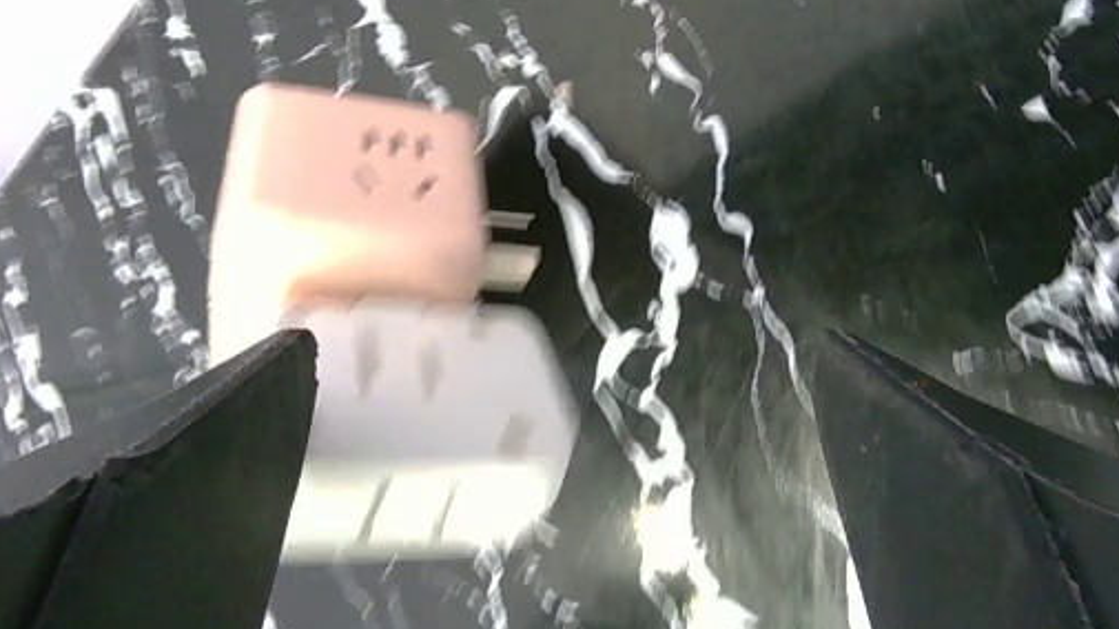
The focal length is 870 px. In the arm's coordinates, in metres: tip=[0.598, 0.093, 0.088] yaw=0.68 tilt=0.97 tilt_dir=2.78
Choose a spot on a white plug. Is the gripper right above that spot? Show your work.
White plug: at (446, 417)
Spot straight below the gripper: (743, 301)
Offset right in the picture ≈ -0.025 m
Offset up in the picture ≈ -0.015 m
Picture right, in the arm's axes = (cos(yaw), sin(yaw)) = (cos(0.68), sin(0.68)) = (0.778, 0.629)
Picture up, in the arm's axes = (-sin(yaw), cos(yaw)) = (-0.629, 0.778)
Move = offset right · picture right + offset up · picture up = -0.025 · (0.778, 0.629) + (-0.015) · (-0.629, 0.778) = (-0.010, -0.027) m
Target = tip + move = (0.598, 0.093) + (-0.010, -0.027) = (0.588, 0.066) m
Distance to move = √((-0.010)² + (-0.027)²) = 0.029 m
Lined up (within 0.02 m)? 0.029 ≥ 0.02, so no
